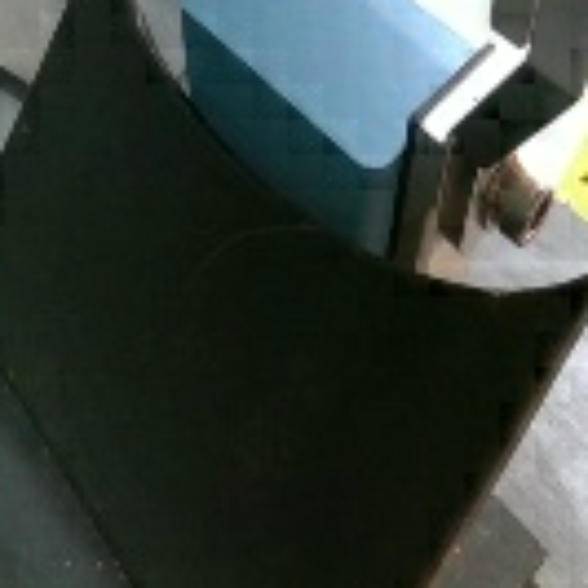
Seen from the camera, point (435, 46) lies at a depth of 12.5 centimeters.
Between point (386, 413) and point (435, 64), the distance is 4.8 centimeters.
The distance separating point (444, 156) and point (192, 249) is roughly 4.7 centimeters.
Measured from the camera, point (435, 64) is 12.2 centimeters away.
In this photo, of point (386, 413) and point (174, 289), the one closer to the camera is point (386, 413).
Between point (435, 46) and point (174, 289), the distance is 5.7 centimeters.
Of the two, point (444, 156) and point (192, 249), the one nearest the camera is point (444, 156).
